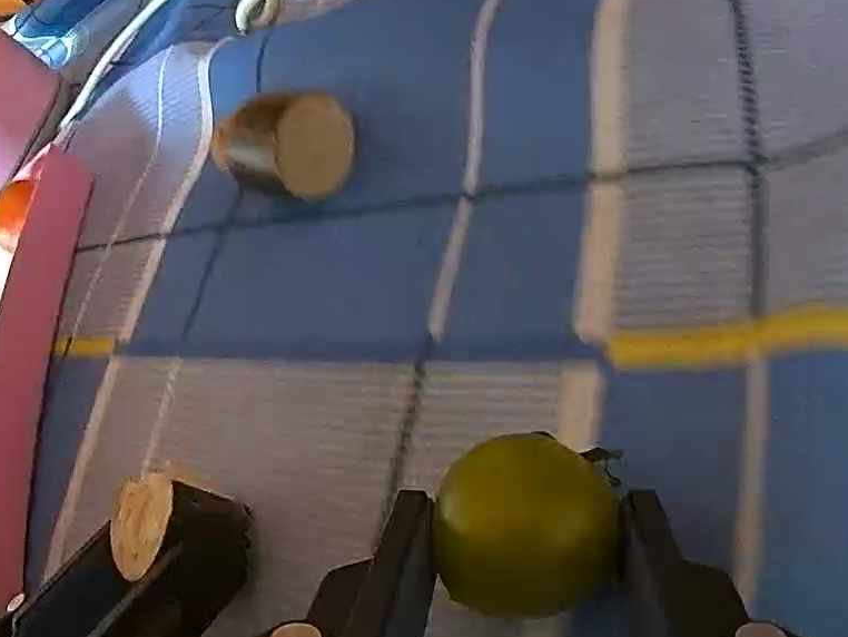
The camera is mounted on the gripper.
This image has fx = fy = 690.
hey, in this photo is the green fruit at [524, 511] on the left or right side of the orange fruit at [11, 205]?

right

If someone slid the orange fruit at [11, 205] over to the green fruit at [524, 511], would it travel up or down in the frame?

down

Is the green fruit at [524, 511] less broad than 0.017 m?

nope

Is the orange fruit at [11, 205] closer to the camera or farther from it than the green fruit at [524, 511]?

farther

